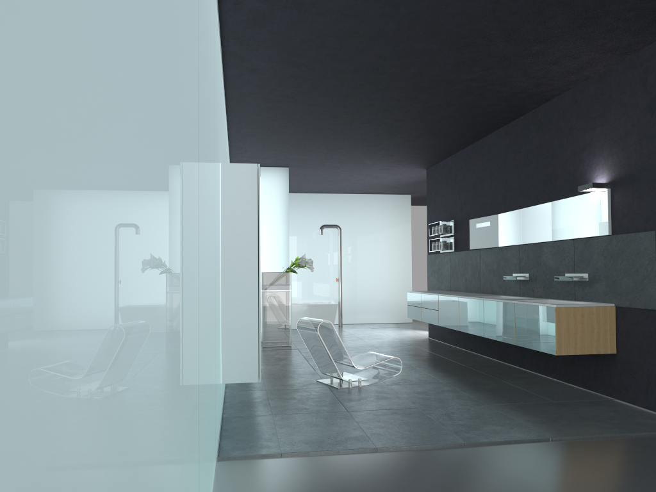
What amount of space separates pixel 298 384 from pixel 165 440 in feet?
20.3

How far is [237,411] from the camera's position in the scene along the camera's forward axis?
6.00 m

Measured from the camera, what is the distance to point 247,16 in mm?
5165

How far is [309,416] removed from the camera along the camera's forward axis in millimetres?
5786

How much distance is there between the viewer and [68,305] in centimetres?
59

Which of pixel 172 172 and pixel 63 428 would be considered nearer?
pixel 63 428

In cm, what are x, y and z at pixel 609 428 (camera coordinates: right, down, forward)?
(260, 157, 525)

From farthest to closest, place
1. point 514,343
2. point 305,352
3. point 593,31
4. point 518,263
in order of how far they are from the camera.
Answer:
point 305,352 → point 518,263 → point 514,343 → point 593,31

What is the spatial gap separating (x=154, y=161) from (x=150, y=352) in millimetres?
401

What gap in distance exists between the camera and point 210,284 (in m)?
3.59

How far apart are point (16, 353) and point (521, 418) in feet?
19.0

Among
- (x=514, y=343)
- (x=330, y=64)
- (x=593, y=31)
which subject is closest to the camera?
(x=593, y=31)

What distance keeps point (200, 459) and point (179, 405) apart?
106 cm

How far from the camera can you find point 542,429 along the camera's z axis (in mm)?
5224

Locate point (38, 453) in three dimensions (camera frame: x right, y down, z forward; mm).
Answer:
(-255, 172, 500)

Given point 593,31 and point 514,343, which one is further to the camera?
point 514,343

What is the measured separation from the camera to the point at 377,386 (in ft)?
23.8

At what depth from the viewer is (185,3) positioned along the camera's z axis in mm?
1930

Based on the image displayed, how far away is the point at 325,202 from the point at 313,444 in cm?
1199

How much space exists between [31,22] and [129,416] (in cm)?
63

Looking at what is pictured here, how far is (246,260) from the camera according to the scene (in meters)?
5.74

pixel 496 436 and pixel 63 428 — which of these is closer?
pixel 63 428

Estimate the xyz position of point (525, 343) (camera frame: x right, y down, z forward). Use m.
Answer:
(2.41, 1.03, 6.93)
